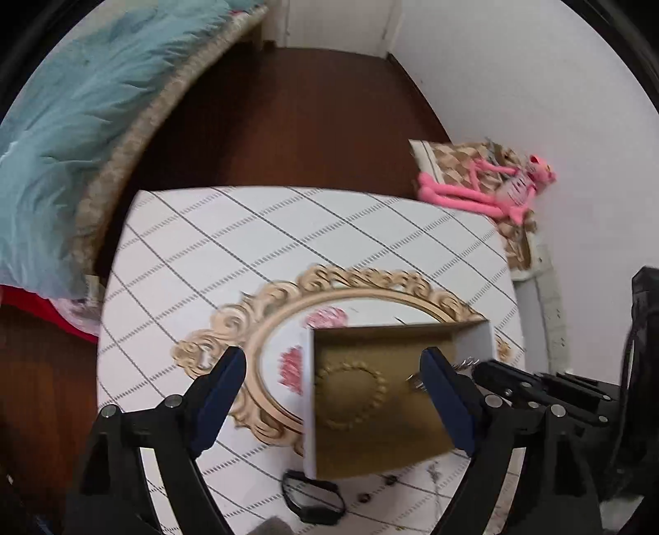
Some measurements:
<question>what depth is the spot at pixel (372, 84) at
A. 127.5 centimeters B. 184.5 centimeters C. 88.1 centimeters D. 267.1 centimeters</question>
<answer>A</answer>
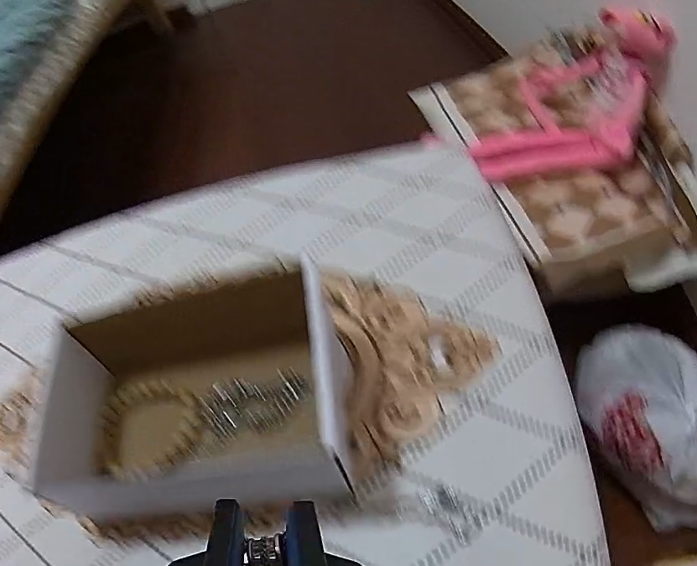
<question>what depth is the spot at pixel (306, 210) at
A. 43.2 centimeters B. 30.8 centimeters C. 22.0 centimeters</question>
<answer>A</answer>
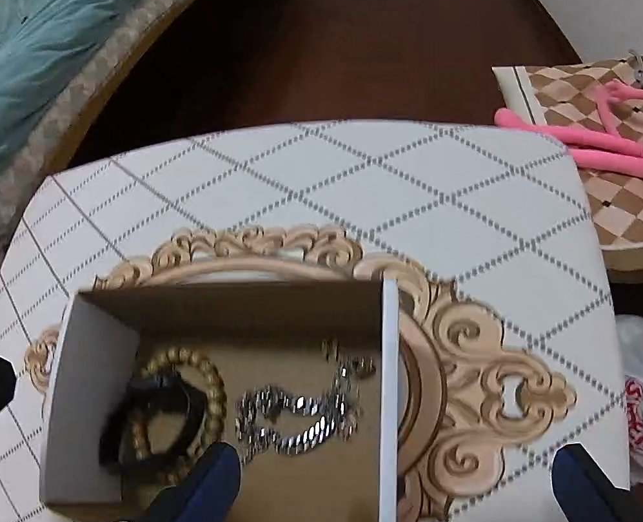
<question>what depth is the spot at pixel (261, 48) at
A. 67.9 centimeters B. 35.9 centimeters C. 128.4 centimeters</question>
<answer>C</answer>
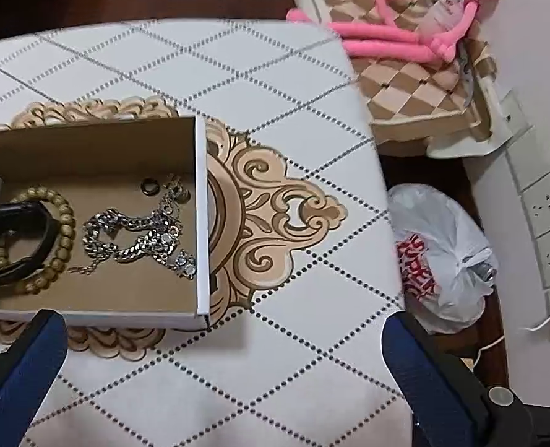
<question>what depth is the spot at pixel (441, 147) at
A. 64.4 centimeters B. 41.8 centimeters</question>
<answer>A</answer>
